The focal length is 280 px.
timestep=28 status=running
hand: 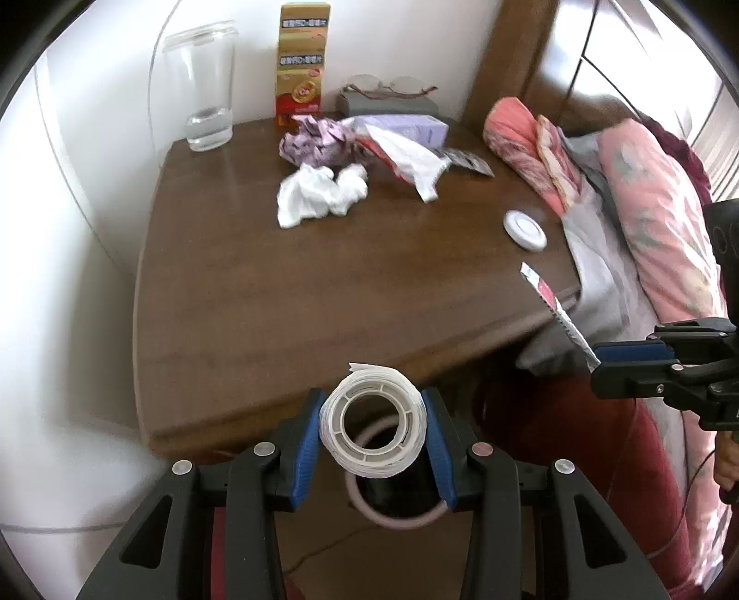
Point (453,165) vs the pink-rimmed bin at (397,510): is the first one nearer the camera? Yes.
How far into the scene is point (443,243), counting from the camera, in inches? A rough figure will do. 9 in.
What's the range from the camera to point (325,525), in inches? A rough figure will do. 20 in.
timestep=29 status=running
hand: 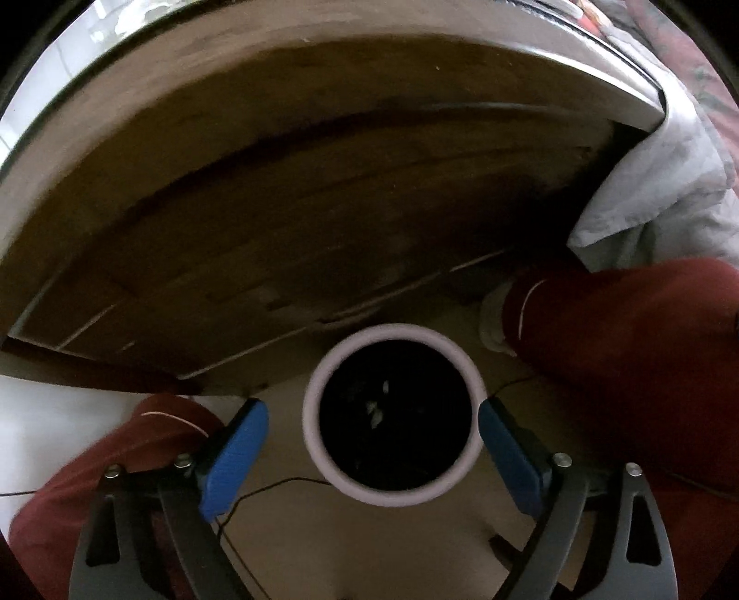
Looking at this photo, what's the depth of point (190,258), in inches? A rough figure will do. 3 in.
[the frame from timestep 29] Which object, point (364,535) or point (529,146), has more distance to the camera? Point (364,535).
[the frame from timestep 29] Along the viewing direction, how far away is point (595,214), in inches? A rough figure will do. 6 in.
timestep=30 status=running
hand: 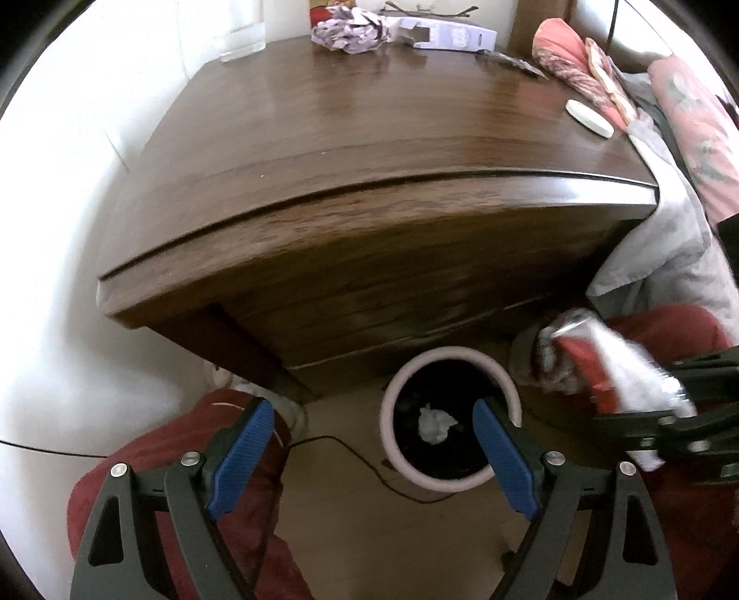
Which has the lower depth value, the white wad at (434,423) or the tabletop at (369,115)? The tabletop.
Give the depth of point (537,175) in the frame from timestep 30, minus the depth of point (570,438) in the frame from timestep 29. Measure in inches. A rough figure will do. -14 in.
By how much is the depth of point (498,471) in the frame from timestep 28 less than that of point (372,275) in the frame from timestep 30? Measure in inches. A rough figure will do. 4 in.
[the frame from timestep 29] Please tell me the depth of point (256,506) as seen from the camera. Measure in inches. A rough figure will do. 17 in.
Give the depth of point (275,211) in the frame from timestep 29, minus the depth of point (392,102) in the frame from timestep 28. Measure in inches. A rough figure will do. -10 in.
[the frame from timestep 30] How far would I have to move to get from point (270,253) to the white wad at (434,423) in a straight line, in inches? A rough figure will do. 16 in.
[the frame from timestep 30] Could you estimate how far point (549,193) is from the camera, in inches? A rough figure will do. 4 in.
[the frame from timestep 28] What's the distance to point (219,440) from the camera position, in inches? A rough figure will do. 5 in.
